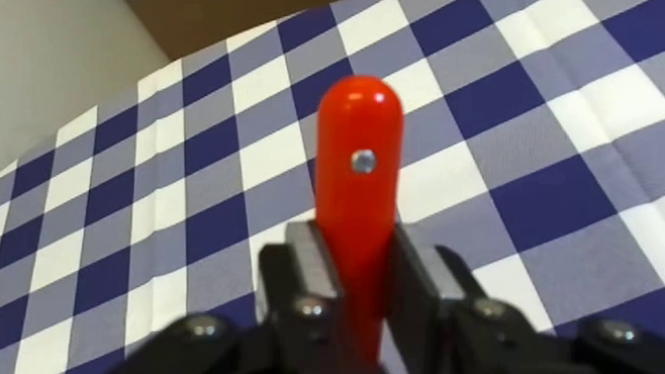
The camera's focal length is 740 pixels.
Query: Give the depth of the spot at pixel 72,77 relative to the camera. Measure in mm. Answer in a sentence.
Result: The spot at pixel 72,77 has a depth from the camera of 1096 millimetres.
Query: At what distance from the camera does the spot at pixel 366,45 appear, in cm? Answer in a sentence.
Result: The distance from the camera to the spot at pixel 366,45 is 51.7 centimetres.
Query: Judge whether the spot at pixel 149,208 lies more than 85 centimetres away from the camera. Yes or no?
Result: no
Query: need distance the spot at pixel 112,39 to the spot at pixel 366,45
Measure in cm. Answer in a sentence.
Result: The distance from the spot at pixel 112,39 to the spot at pixel 366,45 is 81.6 centimetres.
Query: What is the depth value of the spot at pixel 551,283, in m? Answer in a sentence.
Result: The camera sees the spot at pixel 551,283 at a depth of 0.335 metres.
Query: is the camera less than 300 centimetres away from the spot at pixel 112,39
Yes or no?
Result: yes
